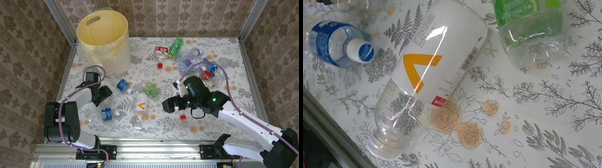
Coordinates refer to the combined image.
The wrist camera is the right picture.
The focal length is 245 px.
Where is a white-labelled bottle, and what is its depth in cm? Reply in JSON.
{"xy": [429, 75], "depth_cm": 23.6}
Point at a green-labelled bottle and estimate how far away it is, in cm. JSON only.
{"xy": [526, 13], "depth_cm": 20.6}
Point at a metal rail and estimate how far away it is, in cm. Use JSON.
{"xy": [338, 144], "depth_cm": 37.2}
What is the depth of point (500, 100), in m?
0.264
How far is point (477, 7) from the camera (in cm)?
29.7
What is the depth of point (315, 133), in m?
0.401
